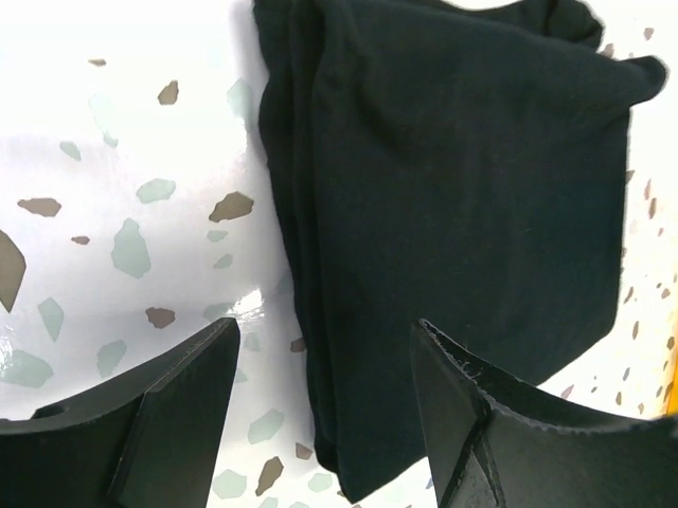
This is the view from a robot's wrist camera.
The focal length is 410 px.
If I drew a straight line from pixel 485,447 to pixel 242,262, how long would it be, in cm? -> 12.9 centimetres
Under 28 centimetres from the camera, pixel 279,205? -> Yes
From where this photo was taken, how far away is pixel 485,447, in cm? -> 7.2 centimetres
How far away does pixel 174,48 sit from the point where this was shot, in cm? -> 14.7 centimetres
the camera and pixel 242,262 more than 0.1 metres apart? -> Yes
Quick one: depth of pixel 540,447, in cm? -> 5.2 centimetres
